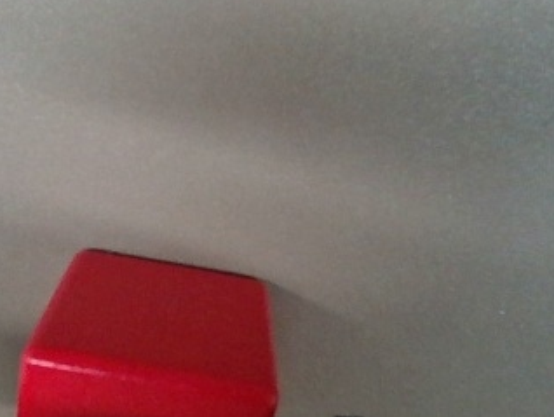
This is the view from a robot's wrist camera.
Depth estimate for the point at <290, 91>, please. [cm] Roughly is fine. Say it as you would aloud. fifteen centimetres
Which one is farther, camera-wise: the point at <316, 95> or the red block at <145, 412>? the point at <316, 95>
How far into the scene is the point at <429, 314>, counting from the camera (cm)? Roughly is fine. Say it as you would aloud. eighteen centimetres
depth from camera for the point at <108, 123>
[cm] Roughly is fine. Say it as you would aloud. sixteen centimetres
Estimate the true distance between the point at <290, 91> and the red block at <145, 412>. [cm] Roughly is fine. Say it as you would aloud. eight centimetres
